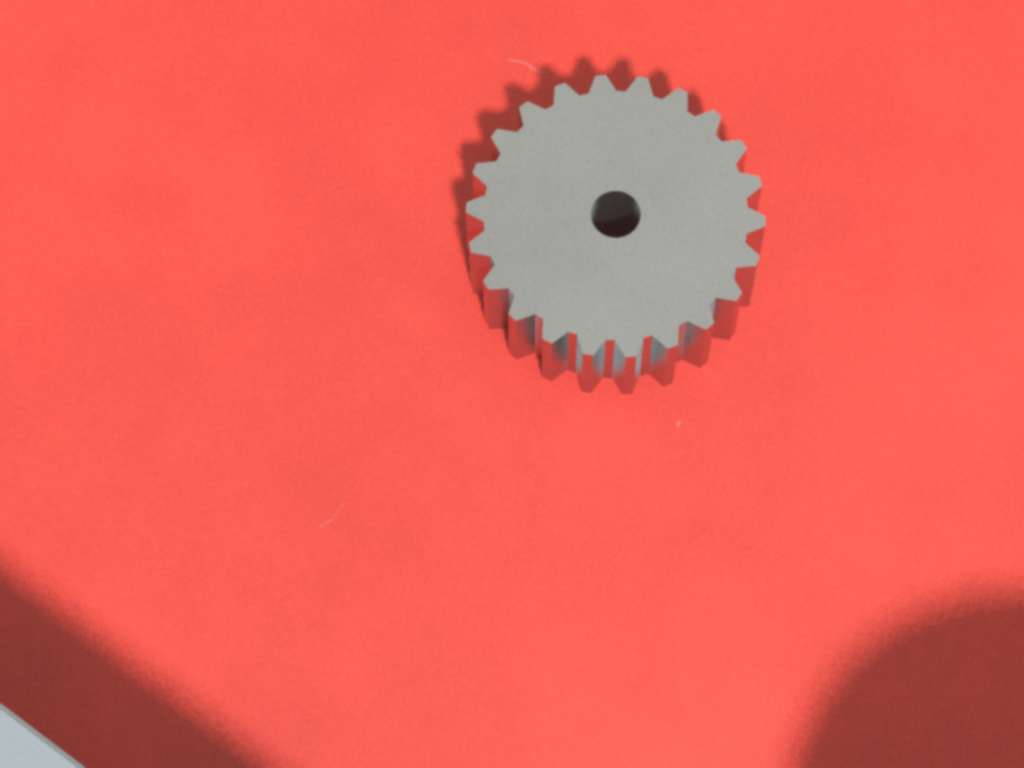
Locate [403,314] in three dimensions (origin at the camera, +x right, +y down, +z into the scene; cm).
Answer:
(-1.9, -1.2, 66.3)

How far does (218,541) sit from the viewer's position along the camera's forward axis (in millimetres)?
651

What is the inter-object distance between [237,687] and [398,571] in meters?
0.04

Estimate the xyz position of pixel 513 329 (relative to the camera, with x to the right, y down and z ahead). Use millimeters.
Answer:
(0, -10, 646)

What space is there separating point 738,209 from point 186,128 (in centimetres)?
10.4

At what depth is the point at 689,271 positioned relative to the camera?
642mm

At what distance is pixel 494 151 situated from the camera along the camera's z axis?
2.143ft

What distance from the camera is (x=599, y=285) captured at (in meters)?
0.64

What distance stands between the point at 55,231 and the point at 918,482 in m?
0.16

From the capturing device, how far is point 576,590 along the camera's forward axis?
64.8cm

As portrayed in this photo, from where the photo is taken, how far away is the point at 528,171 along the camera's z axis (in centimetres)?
64.7

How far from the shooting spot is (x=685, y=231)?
0.64 m

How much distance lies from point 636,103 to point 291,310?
0.07 metres

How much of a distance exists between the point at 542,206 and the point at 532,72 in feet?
0.13

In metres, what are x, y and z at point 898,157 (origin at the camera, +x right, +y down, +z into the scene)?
(0.070, -0.041, 0.672)

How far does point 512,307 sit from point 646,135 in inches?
1.56

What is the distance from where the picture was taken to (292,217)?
66.9cm

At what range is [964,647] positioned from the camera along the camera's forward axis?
64.5 cm
